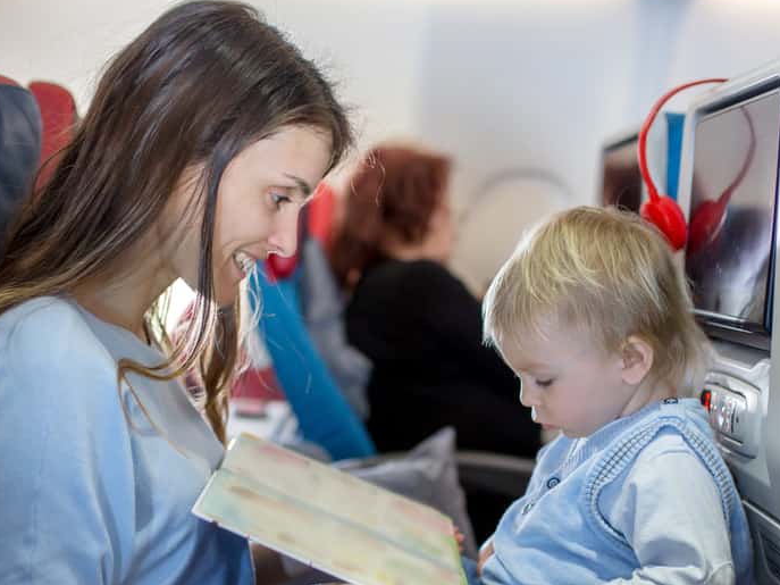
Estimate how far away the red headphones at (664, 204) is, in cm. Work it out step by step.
Endpoints: (713, 78), (671, 249)
Actual size ~ 25.7 cm
Size in the image = sqrt((713 - 671)**2 + (249 - 78)**2) = 176 px
Focal length ~ 920 px
Distance from the camera = focal length * actual size / size in the image = 920 * 25.7 / 176 = 134.3 cm
